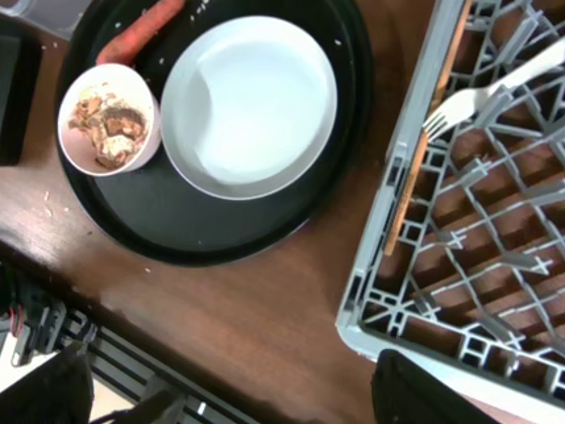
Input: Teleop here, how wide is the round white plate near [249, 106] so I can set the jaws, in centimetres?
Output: ~18.4 centimetres
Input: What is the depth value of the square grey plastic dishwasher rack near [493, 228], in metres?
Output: ~0.355 metres
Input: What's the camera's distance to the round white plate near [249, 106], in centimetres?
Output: ~44.6 centimetres
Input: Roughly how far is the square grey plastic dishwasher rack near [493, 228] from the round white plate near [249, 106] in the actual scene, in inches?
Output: ~9.9 inches
